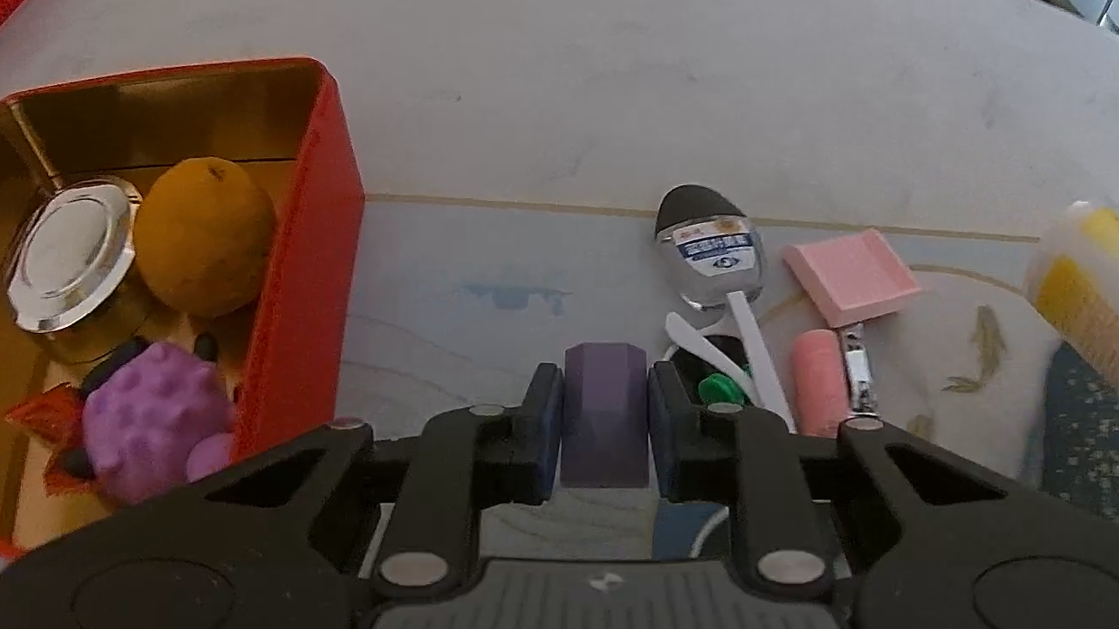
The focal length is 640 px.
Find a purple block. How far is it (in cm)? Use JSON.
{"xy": [604, 414], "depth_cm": 12.2}
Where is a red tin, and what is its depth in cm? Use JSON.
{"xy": [301, 307], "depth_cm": 17.0}
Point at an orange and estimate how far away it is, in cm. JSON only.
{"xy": [203, 238], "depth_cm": 17.1}
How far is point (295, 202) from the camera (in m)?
0.170
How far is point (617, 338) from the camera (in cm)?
22.2
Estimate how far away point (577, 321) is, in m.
0.226
